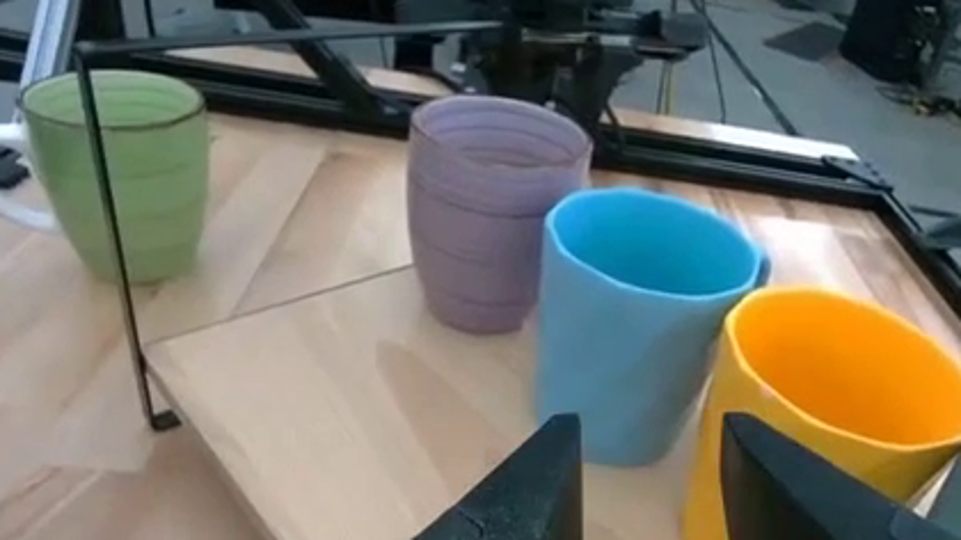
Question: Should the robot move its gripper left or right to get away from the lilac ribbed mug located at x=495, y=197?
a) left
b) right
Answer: b) right

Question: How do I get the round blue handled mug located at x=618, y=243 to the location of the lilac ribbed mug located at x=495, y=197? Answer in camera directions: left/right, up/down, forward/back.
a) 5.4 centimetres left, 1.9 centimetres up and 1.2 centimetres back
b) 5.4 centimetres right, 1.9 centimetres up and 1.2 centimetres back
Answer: a) 5.4 centimetres left, 1.9 centimetres up and 1.2 centimetres back

